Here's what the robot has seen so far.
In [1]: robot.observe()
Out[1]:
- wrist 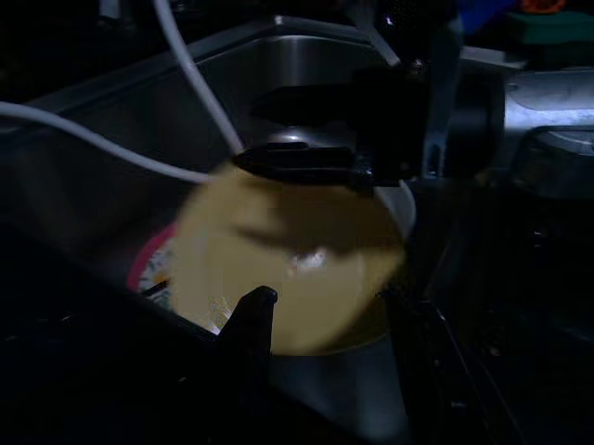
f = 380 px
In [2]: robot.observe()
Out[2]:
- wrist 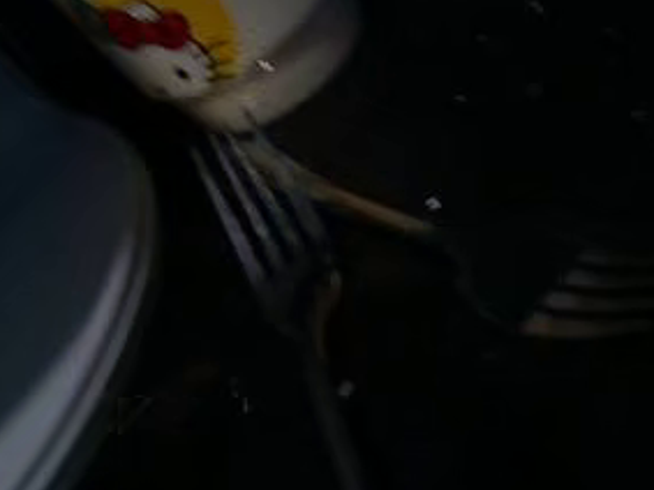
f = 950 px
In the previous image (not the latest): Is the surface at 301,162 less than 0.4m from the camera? yes
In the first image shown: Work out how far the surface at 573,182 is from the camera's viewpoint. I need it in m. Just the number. 0.177
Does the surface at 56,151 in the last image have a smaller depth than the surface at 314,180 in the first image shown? no
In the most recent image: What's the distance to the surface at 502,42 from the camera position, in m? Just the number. 0.249
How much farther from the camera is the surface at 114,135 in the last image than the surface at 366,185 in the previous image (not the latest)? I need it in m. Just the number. 0.092
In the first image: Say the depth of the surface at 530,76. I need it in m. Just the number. 0.184
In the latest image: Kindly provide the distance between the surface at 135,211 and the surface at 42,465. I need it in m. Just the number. 0.074
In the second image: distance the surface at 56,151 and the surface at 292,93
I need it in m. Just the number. 0.074
